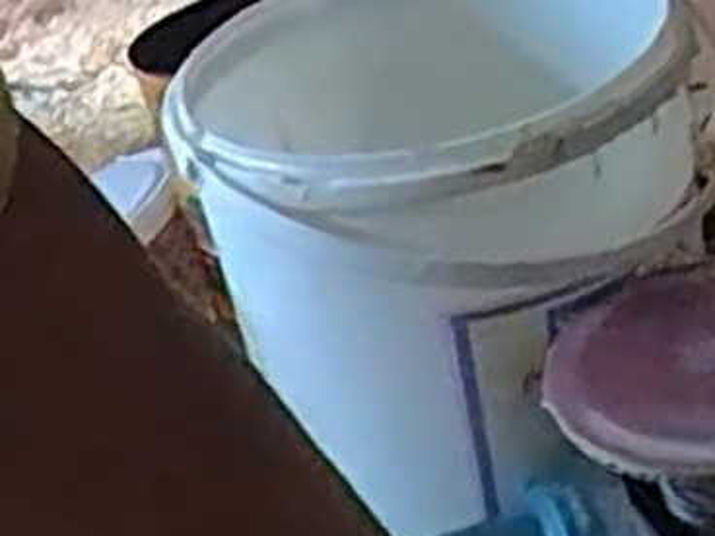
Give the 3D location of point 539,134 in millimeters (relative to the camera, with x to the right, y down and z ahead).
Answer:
(55, -40, 445)

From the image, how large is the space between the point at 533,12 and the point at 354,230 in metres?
0.178

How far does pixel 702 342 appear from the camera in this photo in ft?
1.460

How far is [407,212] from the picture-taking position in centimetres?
43.9

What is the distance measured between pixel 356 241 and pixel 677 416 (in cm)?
10.8

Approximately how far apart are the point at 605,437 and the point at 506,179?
0.081 meters

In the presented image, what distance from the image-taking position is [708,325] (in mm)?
450

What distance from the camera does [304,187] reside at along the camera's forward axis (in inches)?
17.79

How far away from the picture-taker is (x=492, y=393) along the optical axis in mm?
486

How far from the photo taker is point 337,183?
44.6 centimetres

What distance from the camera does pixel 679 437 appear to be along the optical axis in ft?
1.354

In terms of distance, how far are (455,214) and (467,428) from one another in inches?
3.59

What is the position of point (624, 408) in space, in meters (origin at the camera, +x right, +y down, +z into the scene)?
(0.078, 0.041, 0.430)

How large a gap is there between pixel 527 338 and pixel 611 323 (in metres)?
0.027

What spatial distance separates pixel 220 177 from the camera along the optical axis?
474 mm

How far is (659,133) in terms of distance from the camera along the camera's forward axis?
1.514 ft

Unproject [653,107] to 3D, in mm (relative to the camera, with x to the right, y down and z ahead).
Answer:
(92, -50, 457)

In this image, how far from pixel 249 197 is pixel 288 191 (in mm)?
16
